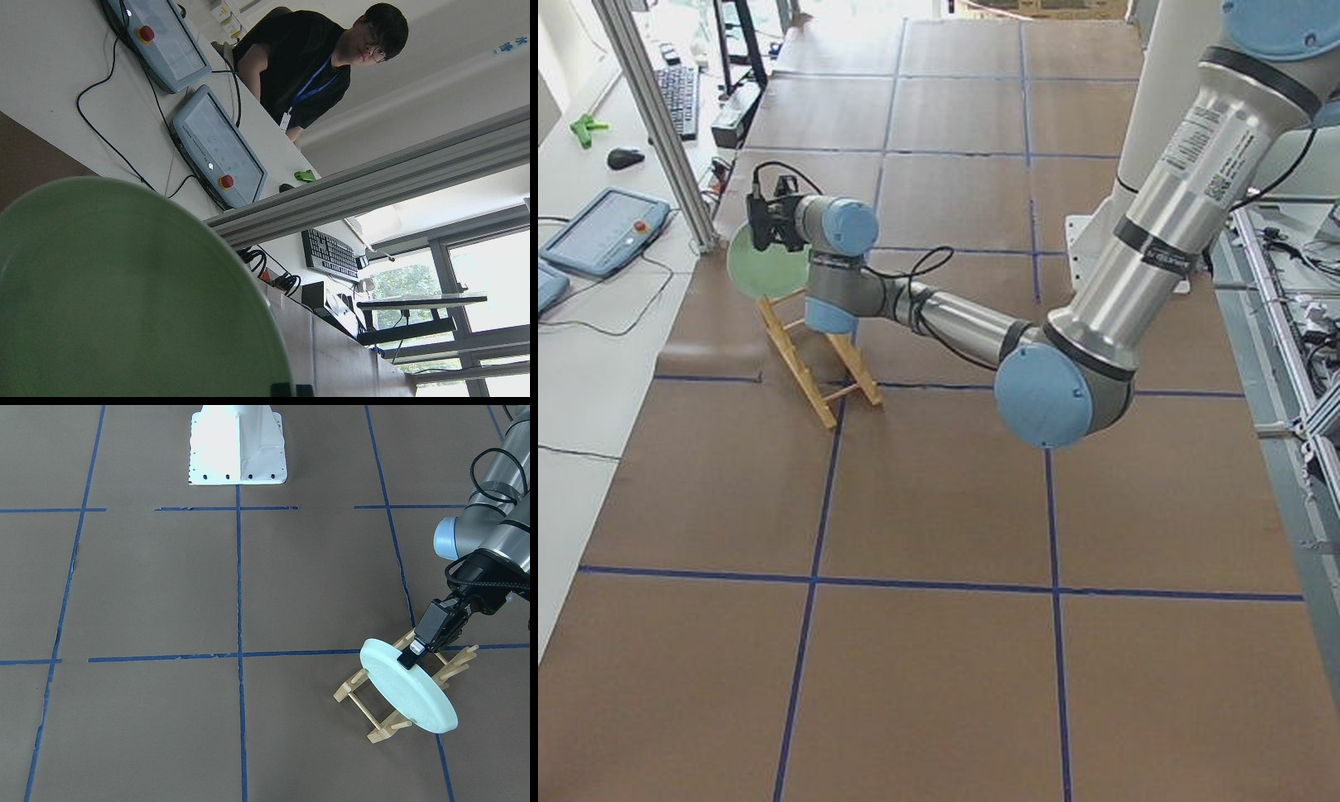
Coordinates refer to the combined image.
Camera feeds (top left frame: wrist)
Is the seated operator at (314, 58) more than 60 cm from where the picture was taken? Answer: yes
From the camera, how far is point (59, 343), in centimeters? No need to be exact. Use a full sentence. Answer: The estimated depth of point (59, 343) from the camera is 19 cm.
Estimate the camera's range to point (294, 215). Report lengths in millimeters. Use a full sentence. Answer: Looking through the camera, point (294, 215) is about 504 mm away.
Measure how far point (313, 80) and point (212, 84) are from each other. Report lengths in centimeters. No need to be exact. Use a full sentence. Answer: The distance separating point (313, 80) and point (212, 84) is roughly 63 cm.
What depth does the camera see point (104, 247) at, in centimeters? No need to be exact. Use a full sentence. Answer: The range from the camera to point (104, 247) is 20 cm.
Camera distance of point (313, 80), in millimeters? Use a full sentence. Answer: Looking through the camera, point (313, 80) is about 1521 mm away.
